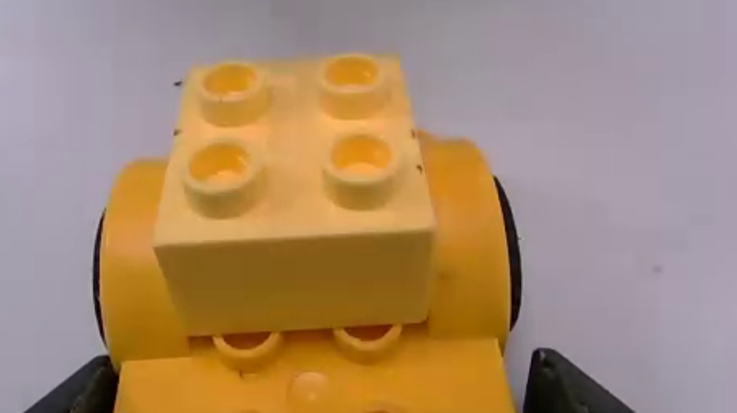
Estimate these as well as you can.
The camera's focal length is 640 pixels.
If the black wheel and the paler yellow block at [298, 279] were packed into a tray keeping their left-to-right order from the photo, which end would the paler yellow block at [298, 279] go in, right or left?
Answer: left
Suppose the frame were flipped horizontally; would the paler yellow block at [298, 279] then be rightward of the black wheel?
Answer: yes
